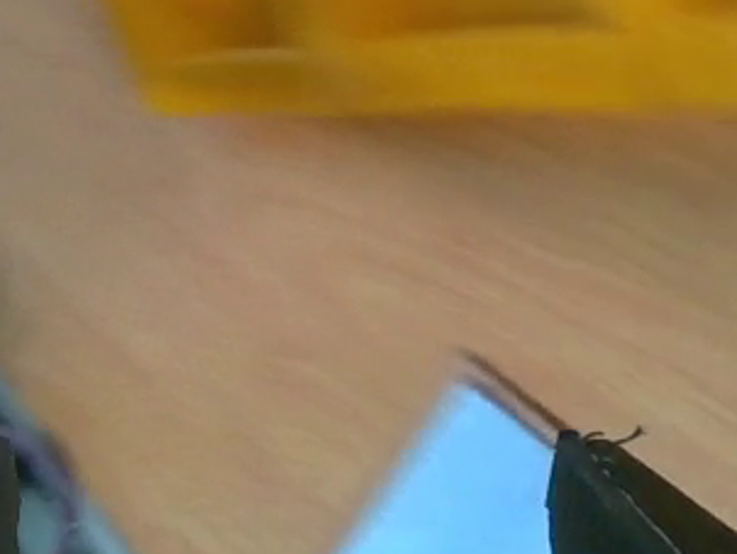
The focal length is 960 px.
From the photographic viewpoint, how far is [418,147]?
1.232 feet

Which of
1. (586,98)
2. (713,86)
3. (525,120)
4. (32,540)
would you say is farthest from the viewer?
(32,540)

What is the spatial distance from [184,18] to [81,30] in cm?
13.7

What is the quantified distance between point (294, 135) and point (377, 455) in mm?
143

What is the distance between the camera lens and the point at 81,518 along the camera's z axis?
0.431 meters

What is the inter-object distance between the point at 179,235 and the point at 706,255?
0.235 meters

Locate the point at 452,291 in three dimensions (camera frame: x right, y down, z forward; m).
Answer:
(0.029, 0.004, 0.351)

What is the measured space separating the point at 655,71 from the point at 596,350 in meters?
0.089

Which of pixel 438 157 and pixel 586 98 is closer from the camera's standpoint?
pixel 586 98

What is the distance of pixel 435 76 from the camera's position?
332mm

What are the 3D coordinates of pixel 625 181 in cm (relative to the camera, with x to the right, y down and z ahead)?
(8.4, -3.2, 32.3)

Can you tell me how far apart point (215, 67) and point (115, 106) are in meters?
0.129

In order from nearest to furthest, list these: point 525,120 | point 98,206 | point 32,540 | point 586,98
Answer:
point 586,98
point 525,120
point 32,540
point 98,206

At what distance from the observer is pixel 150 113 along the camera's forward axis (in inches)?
18.87

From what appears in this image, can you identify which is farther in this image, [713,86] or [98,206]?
[98,206]

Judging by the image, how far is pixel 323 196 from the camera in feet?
1.303

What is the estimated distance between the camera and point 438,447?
33.5 centimetres

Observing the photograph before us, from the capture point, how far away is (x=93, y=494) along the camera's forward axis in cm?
43.2

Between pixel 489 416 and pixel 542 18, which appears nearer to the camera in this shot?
pixel 489 416

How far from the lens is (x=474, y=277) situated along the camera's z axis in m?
0.347

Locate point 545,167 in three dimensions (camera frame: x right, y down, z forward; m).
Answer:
(0.061, -0.039, 0.341)

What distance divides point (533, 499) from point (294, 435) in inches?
4.04

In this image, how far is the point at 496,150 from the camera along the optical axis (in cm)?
35.4
